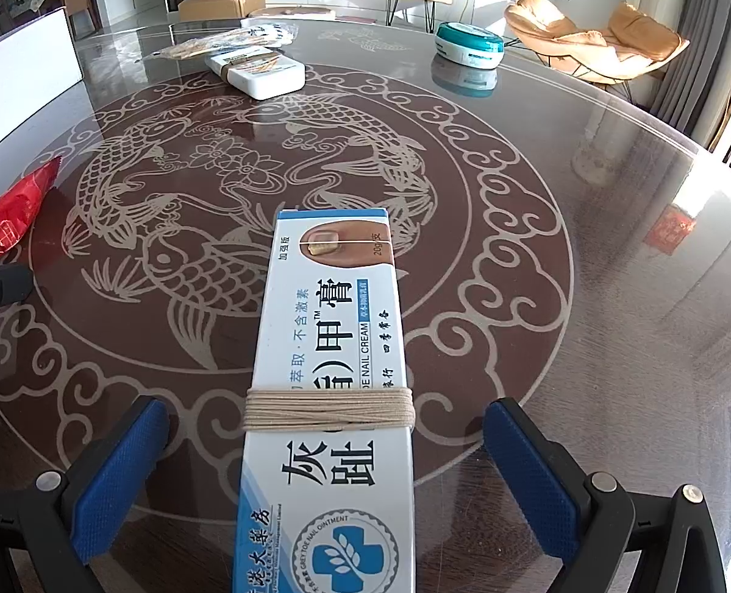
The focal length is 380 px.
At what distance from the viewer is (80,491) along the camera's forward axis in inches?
2.13

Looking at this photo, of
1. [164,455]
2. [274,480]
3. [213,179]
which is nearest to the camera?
[274,480]

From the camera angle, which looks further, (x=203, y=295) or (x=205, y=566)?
(x=203, y=295)

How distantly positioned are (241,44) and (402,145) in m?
0.190

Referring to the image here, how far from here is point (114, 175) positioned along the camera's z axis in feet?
0.601

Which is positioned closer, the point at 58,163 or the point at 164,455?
the point at 164,455

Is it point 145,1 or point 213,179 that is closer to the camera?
point 213,179

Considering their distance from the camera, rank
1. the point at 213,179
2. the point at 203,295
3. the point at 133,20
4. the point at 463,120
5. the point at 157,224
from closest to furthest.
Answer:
the point at 203,295 → the point at 157,224 → the point at 213,179 → the point at 463,120 → the point at 133,20

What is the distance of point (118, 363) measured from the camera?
0.386 feet

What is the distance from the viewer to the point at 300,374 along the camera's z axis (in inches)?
3.85

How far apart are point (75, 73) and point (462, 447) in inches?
19.61

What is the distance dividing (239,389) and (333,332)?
0.136 feet

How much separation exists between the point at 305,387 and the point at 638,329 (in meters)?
0.161

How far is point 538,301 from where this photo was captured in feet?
0.501

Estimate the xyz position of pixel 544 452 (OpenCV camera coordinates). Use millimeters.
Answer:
(46, 38, 81)

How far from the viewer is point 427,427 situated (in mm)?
118

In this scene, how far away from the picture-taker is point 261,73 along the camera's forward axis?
0.234 meters

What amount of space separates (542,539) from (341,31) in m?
0.486

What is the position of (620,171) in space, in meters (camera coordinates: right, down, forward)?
(0.206, -0.097, 0.237)

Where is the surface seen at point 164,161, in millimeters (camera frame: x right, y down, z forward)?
(-118, -82, 191)

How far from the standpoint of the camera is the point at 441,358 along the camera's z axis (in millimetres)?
133

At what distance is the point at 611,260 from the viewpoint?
17.4cm

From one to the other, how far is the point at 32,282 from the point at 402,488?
0.182m
